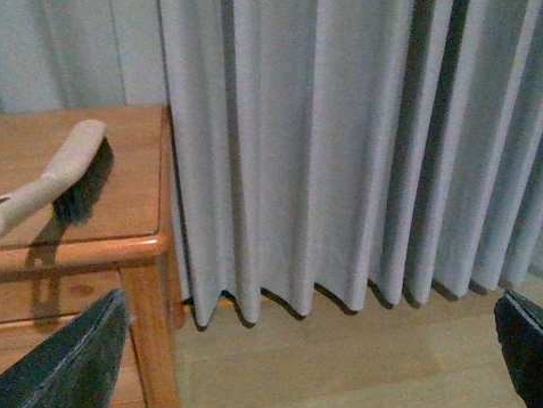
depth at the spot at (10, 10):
66.8 cm
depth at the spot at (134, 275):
46.7 cm
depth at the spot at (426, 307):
110.5 cm
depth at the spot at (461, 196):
101.1 cm
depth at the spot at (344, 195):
95.5 cm
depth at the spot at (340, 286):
107.9 cm
